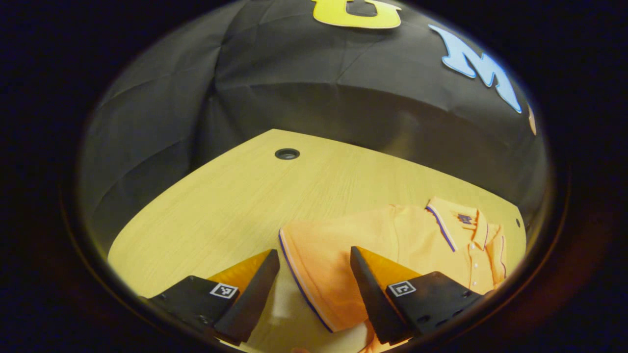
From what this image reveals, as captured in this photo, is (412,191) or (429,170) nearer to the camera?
(412,191)

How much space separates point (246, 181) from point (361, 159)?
257 mm

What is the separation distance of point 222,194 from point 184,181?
0.11 m

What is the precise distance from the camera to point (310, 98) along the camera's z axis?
16.68 inches

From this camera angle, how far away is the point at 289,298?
108mm

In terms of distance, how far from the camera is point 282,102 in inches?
18.20

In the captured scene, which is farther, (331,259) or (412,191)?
(412,191)

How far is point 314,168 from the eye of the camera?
12.10 inches

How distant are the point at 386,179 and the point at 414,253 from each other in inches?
7.08

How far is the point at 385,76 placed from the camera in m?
0.30

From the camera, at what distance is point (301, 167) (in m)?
0.31

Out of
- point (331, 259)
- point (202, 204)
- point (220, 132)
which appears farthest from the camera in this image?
point (220, 132)

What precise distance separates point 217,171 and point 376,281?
320 mm

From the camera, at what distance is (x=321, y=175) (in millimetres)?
286

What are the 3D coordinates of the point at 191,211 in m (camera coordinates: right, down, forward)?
(-0.184, 0.053, 0.178)

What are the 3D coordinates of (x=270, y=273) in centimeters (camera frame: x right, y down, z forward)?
(-3.6, 8.9, 10.6)

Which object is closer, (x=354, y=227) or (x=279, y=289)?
(x=279, y=289)

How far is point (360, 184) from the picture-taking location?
0.27 meters

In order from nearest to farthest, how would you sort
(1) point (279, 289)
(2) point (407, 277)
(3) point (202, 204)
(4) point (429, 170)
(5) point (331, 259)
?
(2) point (407, 277) → (1) point (279, 289) → (5) point (331, 259) → (3) point (202, 204) → (4) point (429, 170)

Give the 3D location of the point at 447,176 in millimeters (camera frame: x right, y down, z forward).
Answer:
(376, -11, 323)

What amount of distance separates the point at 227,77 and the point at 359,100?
569 mm

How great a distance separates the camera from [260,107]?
1.651 ft

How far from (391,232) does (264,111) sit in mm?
568
